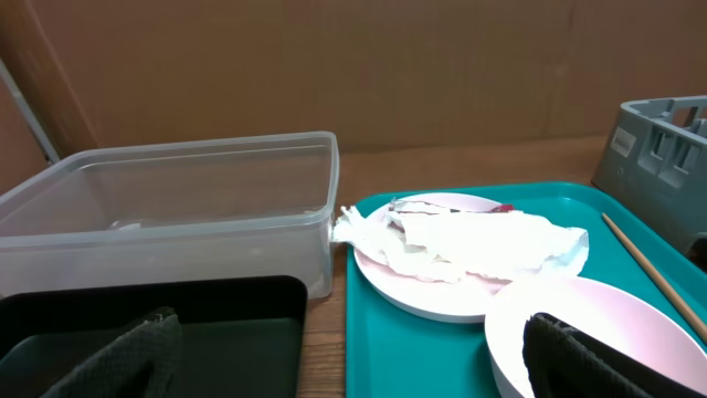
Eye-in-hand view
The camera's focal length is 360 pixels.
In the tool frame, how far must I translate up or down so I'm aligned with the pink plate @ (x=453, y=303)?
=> Down: 13.6 centimetres.
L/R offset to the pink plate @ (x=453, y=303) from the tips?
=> Right: 8.3 centimetres.
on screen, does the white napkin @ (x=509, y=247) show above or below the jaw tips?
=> Above.
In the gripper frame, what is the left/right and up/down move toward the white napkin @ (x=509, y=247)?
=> Right: 13.5 centimetres, down: 10.1 centimetres.
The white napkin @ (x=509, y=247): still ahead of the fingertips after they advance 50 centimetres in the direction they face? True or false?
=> False.
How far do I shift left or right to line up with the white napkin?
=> Right: 13.5 centimetres.
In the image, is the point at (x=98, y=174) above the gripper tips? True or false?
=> True.
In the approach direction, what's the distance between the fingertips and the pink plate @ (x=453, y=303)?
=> 15.9 centimetres.
